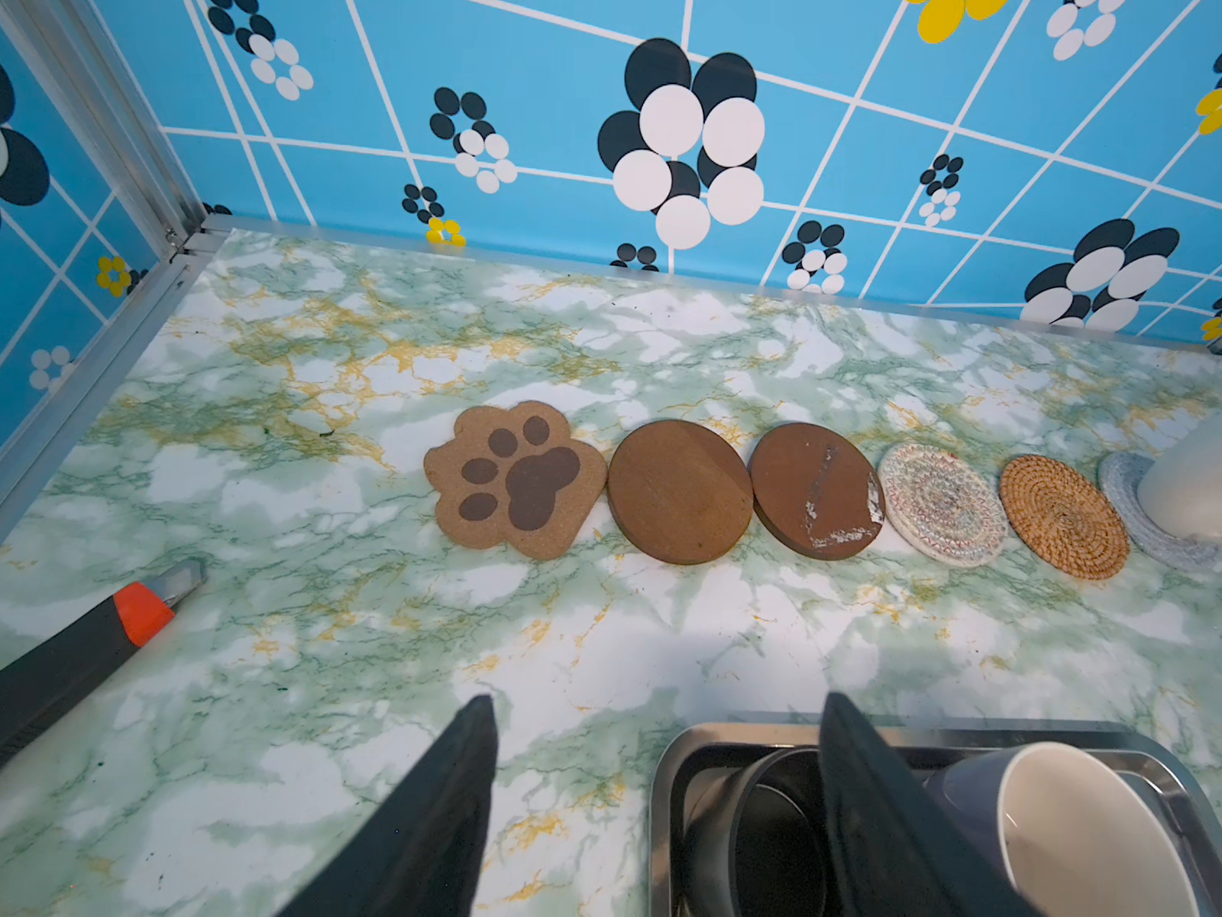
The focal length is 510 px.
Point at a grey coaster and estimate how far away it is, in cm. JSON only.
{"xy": [1120, 469], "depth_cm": 47.6}
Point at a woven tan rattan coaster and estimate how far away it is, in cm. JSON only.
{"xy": [1064, 517], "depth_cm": 43.3}
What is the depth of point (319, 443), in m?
0.36
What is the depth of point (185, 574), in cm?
29.7
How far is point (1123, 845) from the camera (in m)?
0.24
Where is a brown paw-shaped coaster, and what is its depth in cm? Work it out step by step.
Location: (514, 475)
Opposite edges: (471, 547), (551, 407)
Size in the image = sqrt((551 - 471)^2 + (547 - 407)^2) = 161 px
Physical size ≈ 11.6 cm
Distance from the camera = focal length * physical size / size in the image = 510 * 11.6 / 161 = 36.7 cm
